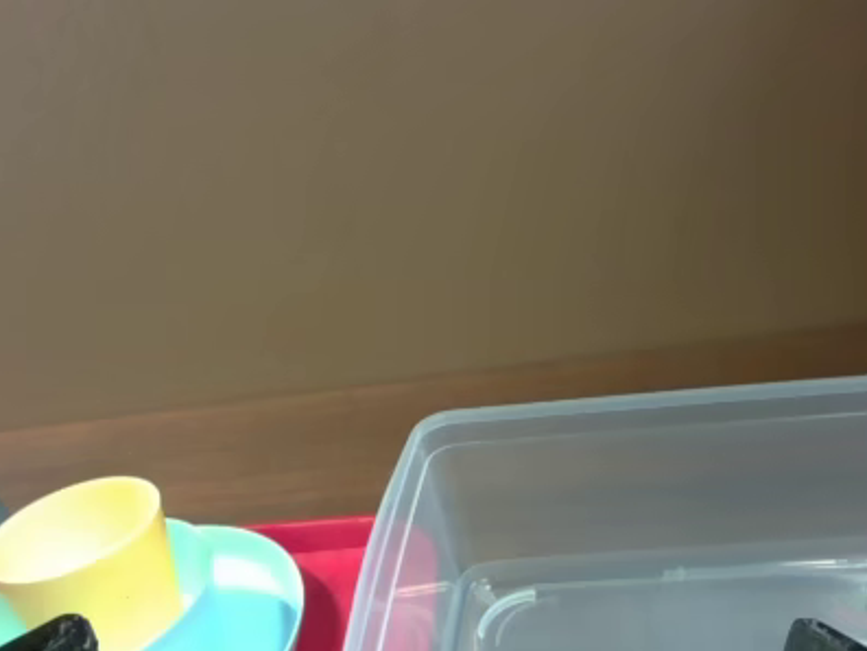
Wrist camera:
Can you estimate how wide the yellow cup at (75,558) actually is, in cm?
6.8 centimeters

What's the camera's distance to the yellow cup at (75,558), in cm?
31.3 centimeters

